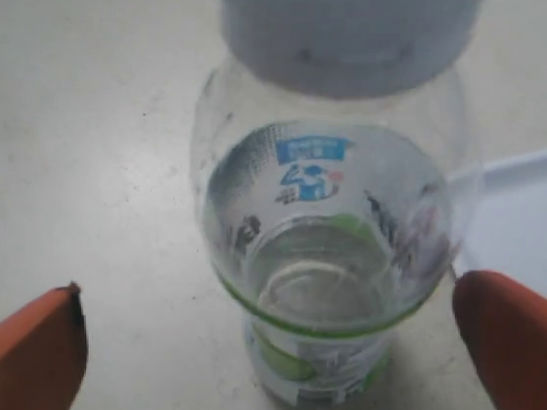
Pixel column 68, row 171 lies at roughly 0.31 metres from the camera.
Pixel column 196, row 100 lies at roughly 0.34 metres from the camera.
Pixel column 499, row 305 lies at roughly 0.09 metres from the camera.
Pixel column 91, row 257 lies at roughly 0.28 metres from the camera.
